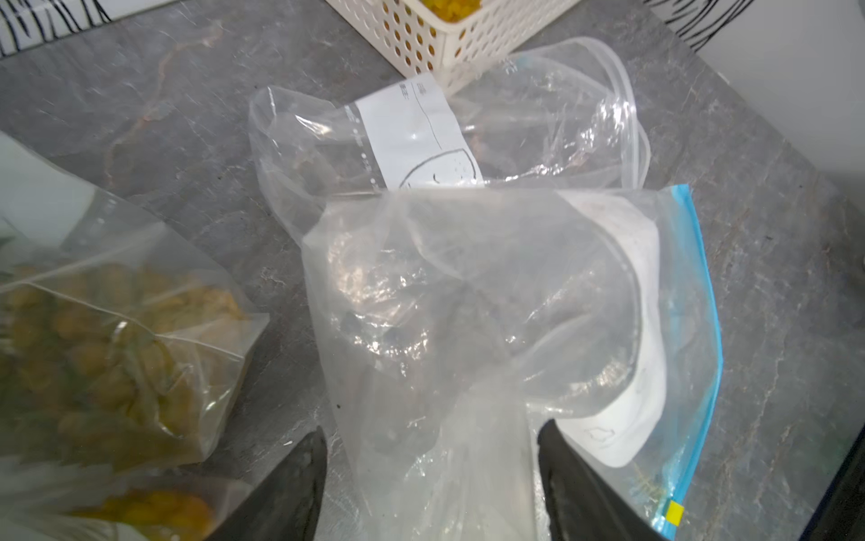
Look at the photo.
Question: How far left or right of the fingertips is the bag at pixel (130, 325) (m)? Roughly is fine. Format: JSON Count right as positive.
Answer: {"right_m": -0.13}

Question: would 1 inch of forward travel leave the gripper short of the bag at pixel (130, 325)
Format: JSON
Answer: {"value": true}

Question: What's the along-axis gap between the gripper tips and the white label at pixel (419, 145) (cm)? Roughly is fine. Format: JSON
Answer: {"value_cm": 19}

